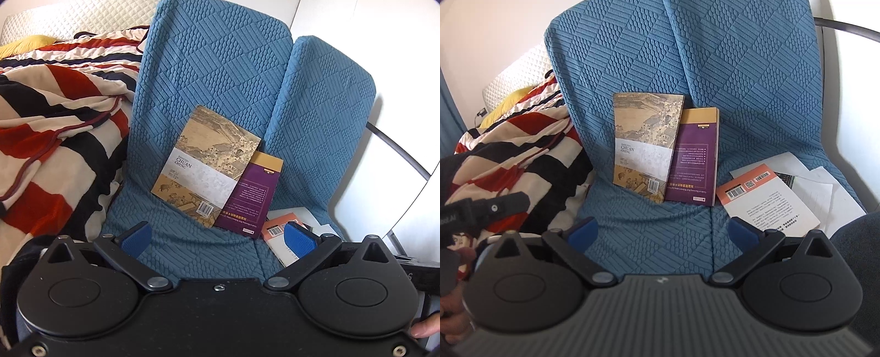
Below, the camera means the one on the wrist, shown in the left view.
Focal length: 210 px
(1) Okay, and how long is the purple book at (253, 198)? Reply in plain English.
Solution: Somewhere around 213 mm.
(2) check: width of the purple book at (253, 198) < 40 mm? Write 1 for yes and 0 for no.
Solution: 0
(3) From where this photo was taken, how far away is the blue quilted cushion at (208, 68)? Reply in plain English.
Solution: Looks like 452 mm.
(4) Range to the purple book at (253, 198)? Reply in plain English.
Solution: The purple book at (253, 198) sits about 504 mm away.
